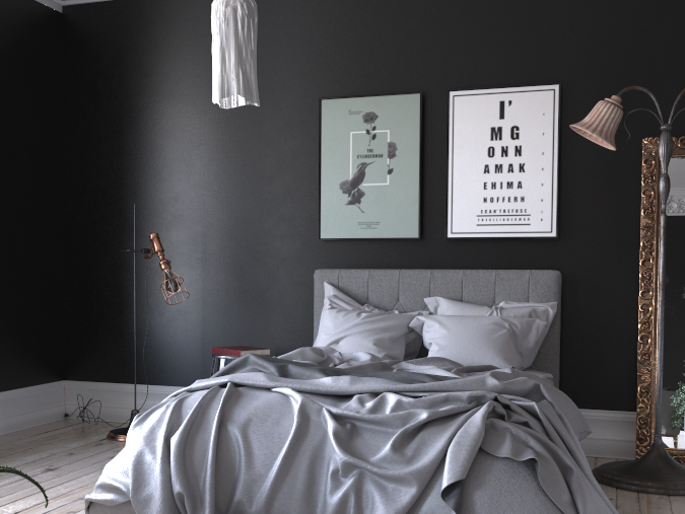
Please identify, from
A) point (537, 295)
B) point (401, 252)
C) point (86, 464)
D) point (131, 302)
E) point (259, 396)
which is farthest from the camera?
point (131, 302)

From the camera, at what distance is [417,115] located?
6.70m

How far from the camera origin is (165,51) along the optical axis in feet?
24.2

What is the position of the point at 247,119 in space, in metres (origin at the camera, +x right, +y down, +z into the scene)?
(-0.76, -1.09, 7.14)

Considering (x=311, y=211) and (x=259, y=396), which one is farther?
(x=311, y=211)

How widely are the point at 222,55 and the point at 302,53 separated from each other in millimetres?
3967

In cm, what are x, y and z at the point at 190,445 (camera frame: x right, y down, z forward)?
(-71, 89, 414)

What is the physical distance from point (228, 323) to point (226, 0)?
14.1 ft

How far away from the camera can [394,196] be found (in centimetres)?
674

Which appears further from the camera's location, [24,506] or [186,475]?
[24,506]

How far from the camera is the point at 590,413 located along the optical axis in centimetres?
634

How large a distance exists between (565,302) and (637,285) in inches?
19.1

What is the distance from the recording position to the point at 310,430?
13.4 feet

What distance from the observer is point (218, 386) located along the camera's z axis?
455 cm

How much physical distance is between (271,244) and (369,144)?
109 cm

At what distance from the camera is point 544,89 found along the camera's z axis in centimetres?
644

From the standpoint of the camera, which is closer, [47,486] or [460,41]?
[47,486]

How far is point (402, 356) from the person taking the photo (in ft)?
20.1

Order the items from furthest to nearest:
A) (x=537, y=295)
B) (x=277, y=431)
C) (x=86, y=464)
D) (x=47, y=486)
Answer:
(x=537, y=295)
(x=86, y=464)
(x=47, y=486)
(x=277, y=431)

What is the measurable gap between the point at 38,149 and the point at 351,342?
3193 mm

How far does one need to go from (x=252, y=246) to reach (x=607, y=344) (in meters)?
2.75

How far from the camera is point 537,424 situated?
13.3ft

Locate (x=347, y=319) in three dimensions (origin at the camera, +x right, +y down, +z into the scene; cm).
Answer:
(3, 43, 620)
